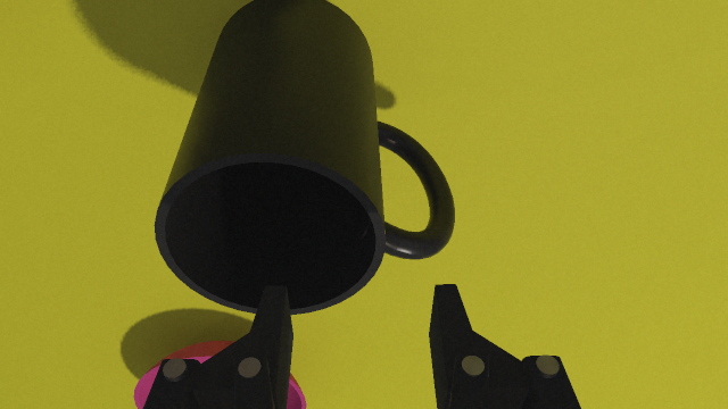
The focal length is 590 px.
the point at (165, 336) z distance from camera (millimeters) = 386
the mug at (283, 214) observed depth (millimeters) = 235
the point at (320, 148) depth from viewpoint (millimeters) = 164
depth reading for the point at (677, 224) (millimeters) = 329
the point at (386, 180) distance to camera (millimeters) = 302
